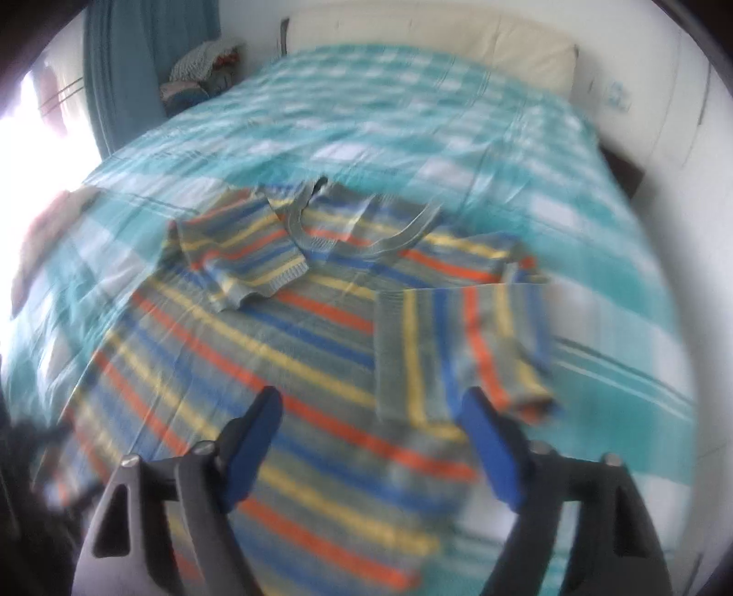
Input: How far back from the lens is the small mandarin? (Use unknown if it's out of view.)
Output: unknown
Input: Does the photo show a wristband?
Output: No.
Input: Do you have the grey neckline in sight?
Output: Yes.
